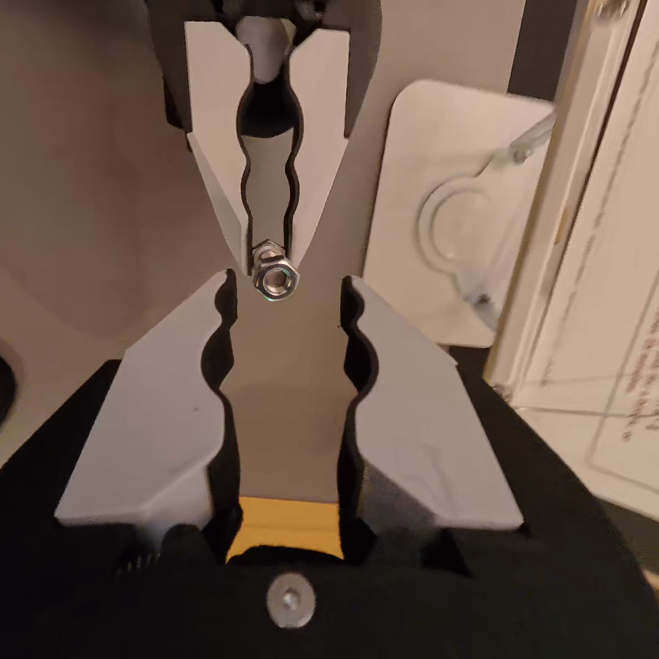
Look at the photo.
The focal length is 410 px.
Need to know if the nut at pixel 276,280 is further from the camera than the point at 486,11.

Nope.

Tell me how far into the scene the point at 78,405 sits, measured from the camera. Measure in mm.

Approximately 77 mm.

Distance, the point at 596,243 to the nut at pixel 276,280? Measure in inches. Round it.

Approximately 7 in.

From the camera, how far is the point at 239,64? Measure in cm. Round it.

Approximately 16 cm.

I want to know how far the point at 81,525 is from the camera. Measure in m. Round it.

Approximately 0.06 m.

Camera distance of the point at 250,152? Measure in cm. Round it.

Approximately 33 cm.

